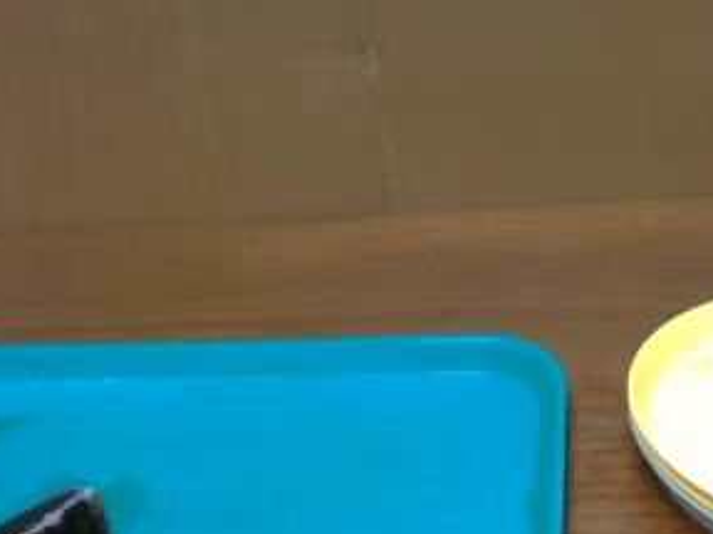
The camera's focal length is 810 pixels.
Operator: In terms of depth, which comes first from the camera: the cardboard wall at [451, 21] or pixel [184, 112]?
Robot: The cardboard wall at [451, 21].
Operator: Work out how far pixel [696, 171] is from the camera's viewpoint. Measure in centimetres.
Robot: 58.3 cm.
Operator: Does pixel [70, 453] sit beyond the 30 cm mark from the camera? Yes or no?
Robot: Yes.
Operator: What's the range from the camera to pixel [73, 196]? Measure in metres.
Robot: 0.749 m.
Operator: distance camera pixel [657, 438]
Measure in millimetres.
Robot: 343 mm.
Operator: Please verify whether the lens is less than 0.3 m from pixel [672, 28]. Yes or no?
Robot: No.
